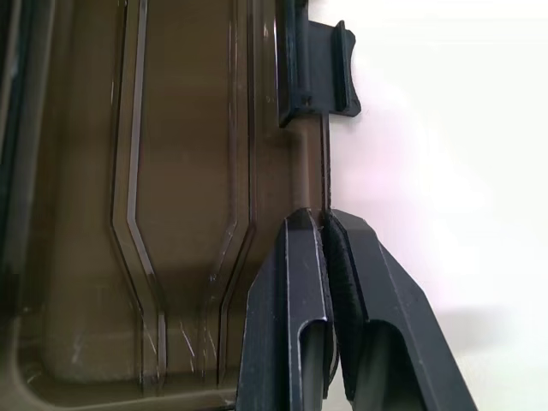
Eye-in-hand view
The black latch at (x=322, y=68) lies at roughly 0.110 meters from the camera.
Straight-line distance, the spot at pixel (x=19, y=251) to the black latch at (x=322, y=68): 0.102 meters.
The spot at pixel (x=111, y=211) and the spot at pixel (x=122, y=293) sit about 0.022 meters from each other.
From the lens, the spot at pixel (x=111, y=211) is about 0.092 meters away.
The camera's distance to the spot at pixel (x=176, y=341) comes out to 0.092 meters.
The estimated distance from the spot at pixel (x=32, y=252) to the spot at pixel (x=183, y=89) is 0.061 meters.
